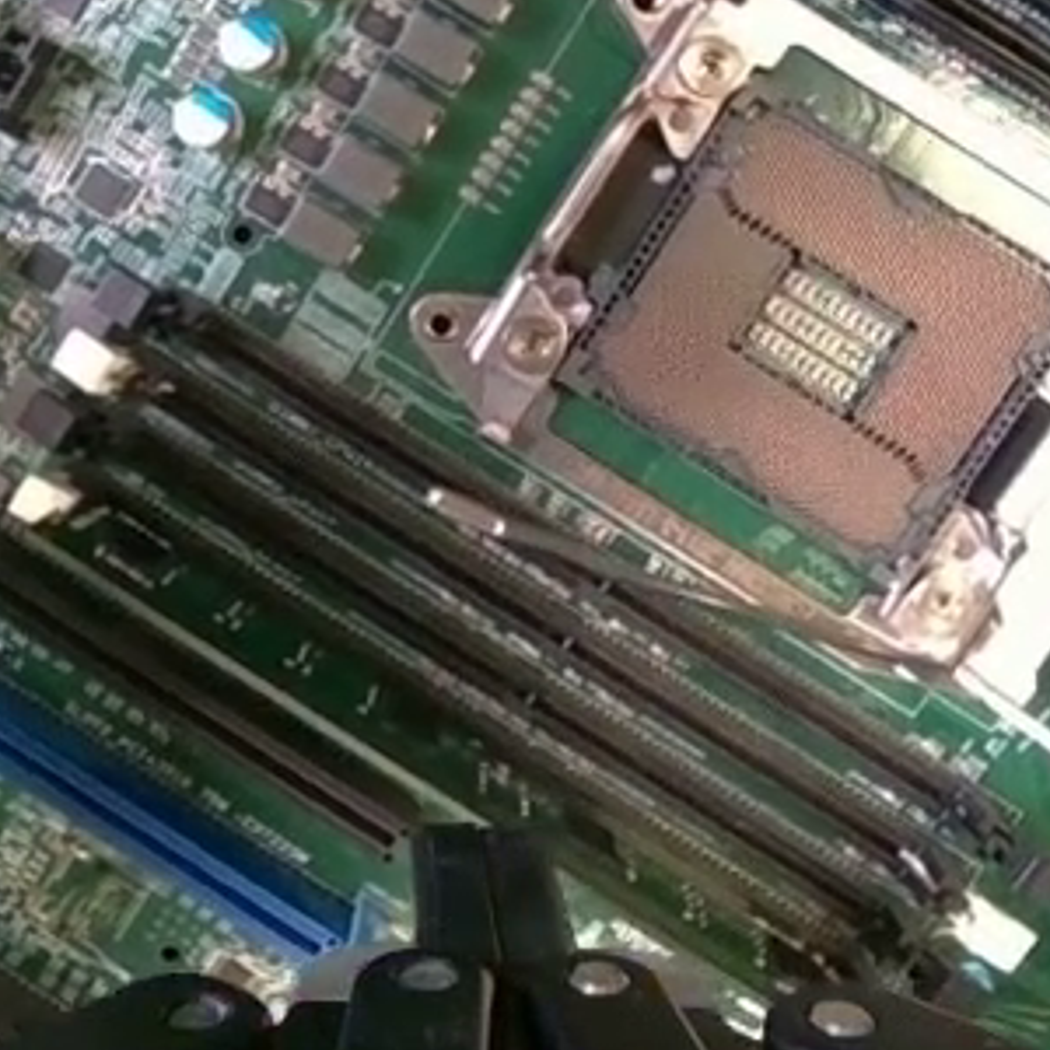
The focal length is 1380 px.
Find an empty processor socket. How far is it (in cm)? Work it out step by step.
Pixel: (810, 327)
Opposite edges: (650, 227), (999, 442)
Size in pixels = √((999 − 650)² + (442 − 227)²) = 410 px
True size ≈ 5.9 cm
Depth = focal length × true size ÷ size in pixels = 1380 × 5.9 ÷ 410 = 19.9 cm
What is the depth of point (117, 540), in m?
0.19
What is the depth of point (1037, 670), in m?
0.19
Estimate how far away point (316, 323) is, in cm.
20.7
